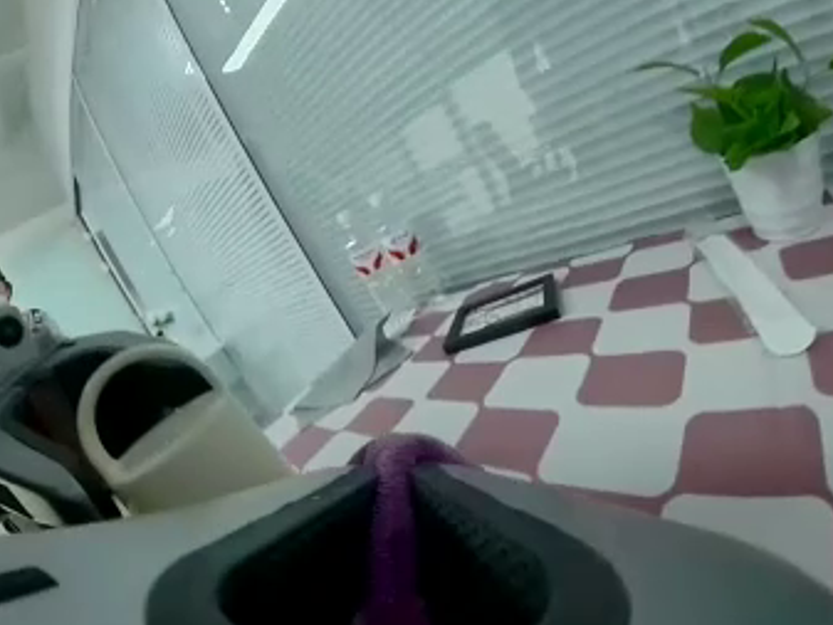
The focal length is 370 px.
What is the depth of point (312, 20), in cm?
61.2
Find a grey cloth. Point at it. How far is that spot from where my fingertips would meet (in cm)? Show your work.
Where the fingertips would meet: at (377, 454), depth: about 10.7 cm
Grey cloth: at (374, 354), depth: about 56.3 cm
Ahead = object depth - fingertip depth = 56.3 - 10.7 = 45.6 cm
Right of the fingertips: about -3.4 cm
Down from the fingertips: about 6.2 cm
Total distance = sqrt(ahead^2 + right^2 + down^2) = sqrt(45.6^2 + (-3.4)^2 + 6.2^2) = 46.1 cm
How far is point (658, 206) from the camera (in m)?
0.453
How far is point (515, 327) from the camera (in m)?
0.439
